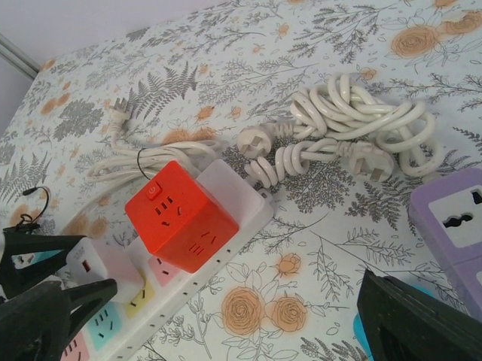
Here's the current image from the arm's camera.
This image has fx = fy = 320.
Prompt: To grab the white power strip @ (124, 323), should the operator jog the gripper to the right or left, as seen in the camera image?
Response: left

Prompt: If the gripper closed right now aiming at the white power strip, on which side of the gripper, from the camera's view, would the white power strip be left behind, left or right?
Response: left

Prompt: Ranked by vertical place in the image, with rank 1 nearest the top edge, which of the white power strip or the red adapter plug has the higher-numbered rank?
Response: the white power strip

